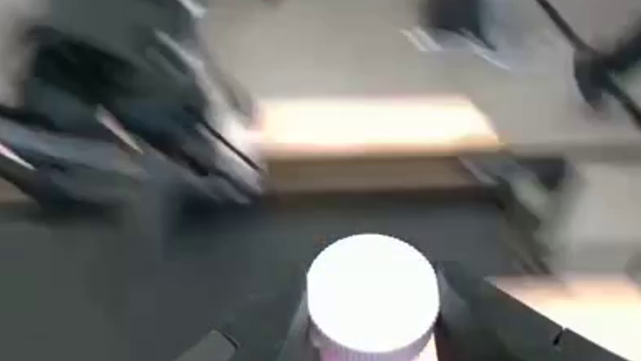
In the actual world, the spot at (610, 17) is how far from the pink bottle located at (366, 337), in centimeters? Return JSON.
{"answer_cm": 327.5}

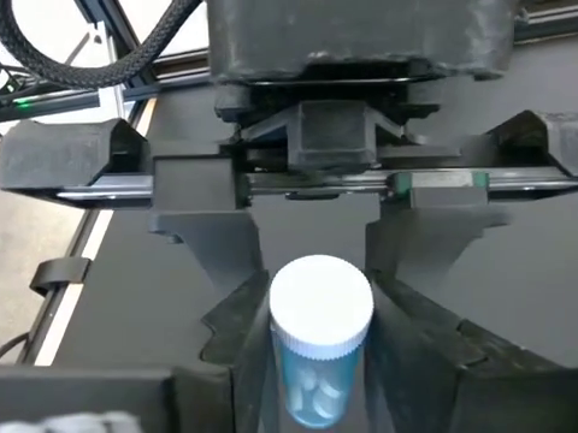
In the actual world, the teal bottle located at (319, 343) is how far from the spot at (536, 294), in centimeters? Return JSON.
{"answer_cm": 23.8}

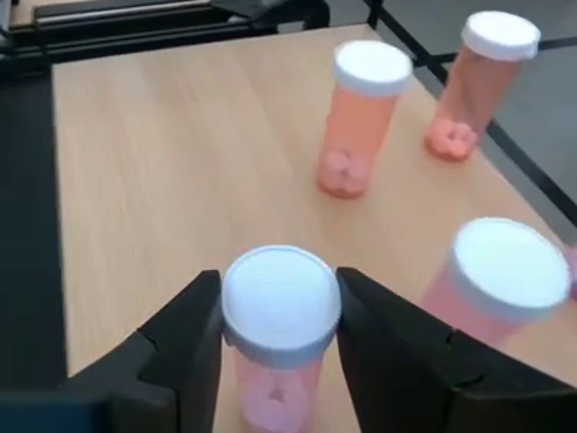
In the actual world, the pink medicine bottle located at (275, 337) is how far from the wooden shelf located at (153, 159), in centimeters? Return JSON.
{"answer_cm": 14.5}

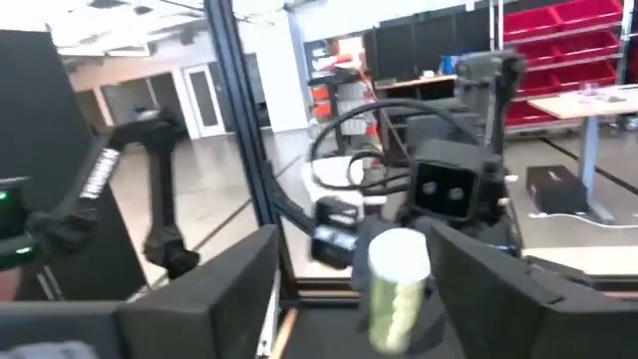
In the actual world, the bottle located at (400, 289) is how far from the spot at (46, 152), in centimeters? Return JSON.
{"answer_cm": 217.4}

